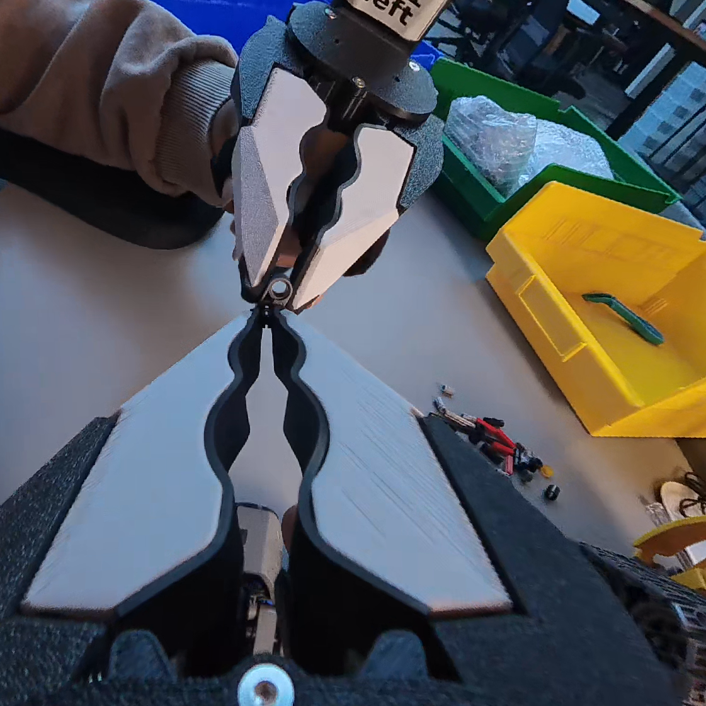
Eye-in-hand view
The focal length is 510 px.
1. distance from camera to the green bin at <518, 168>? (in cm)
58 cm
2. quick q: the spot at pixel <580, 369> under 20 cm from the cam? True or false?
false
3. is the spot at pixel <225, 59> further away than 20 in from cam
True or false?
false
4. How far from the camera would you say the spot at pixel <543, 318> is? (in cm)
46 cm
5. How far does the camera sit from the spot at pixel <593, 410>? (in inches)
17 in
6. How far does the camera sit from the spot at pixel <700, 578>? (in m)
0.27 m
